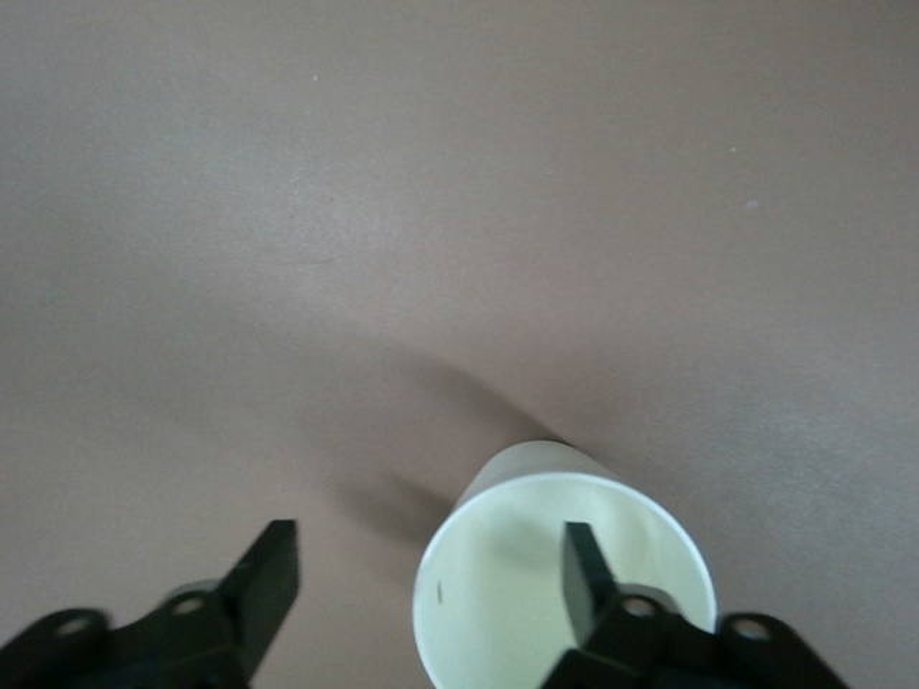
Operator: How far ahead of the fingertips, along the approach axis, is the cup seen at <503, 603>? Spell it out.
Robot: Four centimetres.
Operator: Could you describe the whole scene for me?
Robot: A white cup stands on a plain greyish-brown surface, casting soft shadows. Two black gripper fingers reach in from the bottom edge, and one of them overlaps the cup's opening. The rest of the surface is mostly bare, with a few tiny pale specks.
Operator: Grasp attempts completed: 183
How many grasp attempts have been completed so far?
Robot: 183 grasp attempts
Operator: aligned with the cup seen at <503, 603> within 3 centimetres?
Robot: No.
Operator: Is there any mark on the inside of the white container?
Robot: Yes, there is a small dark mark on the inner wall on its left side.
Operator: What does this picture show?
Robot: It shows a white cup on a plain greyish-brown surface, with the black fingers of a gripper at the bottom of the view.
